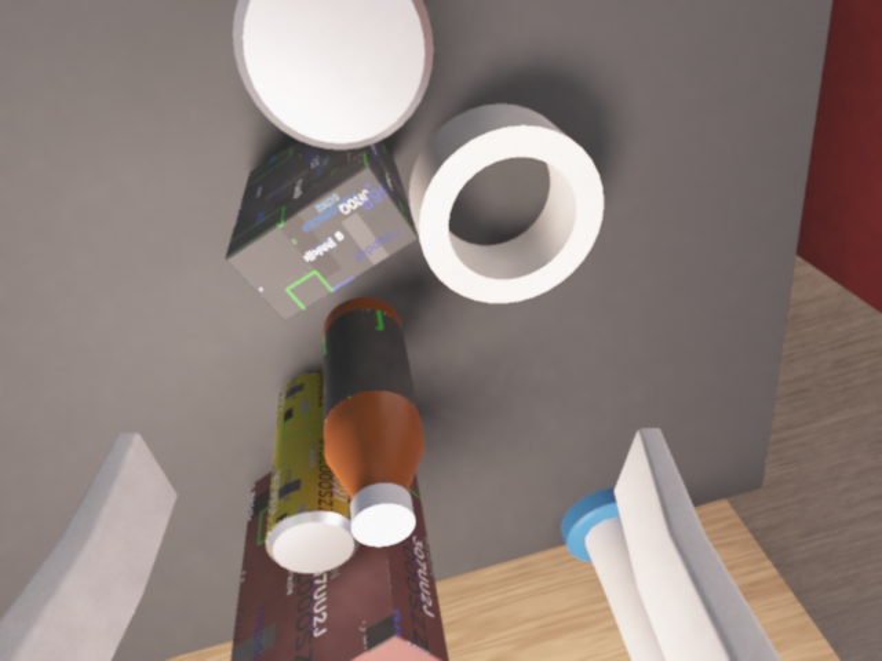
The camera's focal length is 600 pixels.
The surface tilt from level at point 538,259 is 90°.
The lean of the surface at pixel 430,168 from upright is 1°.
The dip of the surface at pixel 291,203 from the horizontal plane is 90°.
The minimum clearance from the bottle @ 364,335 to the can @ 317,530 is 1.4 centimeters.
